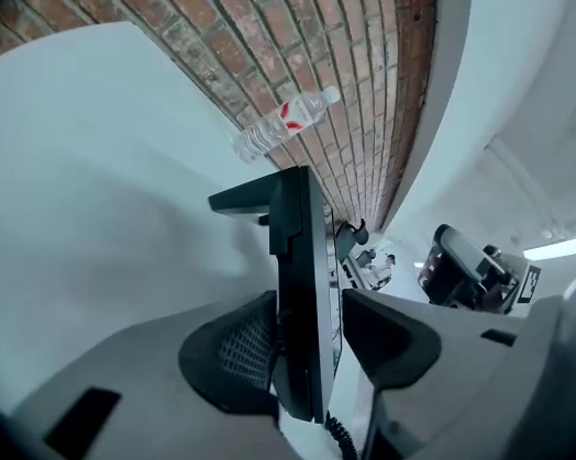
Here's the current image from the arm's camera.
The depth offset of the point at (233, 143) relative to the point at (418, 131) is -0.28 m.
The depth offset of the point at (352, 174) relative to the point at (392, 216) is -0.89 m.
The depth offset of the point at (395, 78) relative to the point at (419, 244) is -2.44 m.
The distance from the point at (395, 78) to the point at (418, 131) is 0.37 m.
